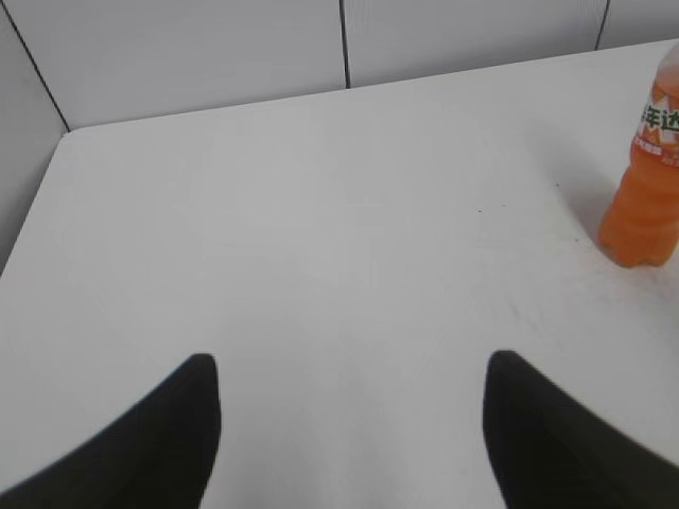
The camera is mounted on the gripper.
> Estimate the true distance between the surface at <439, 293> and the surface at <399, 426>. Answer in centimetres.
12.8 centimetres.
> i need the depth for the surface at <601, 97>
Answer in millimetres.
647 millimetres.
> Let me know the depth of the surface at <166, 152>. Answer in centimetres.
66.1 centimetres.
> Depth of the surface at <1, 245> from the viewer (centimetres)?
56.9 centimetres.
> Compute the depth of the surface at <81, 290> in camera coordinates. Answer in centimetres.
50.5 centimetres.
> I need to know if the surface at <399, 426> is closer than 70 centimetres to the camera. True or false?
True.
